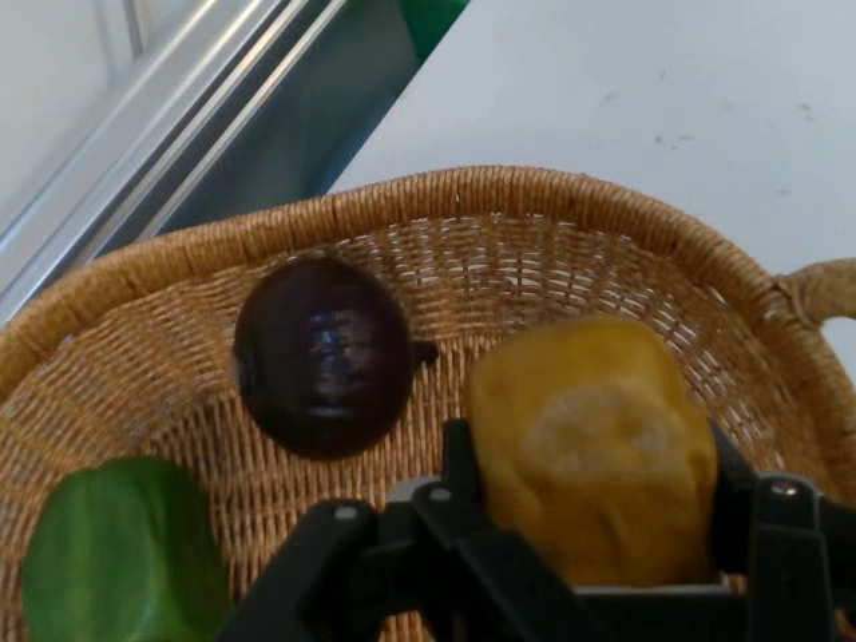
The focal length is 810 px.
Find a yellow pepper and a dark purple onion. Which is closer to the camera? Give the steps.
Yellow pepper: pixel (595, 447), depth ≈ 15.1 cm
Dark purple onion: pixel (325, 356), depth ≈ 29.7 cm
Depths: 15.1 < 29.7
Answer: yellow pepper
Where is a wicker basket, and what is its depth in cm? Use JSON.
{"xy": [535, 199], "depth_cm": 32.5}
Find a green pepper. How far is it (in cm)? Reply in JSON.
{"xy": [121, 555], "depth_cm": 29.1}
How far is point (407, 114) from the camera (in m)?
0.46
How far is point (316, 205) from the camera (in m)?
0.34
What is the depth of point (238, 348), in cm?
31.5
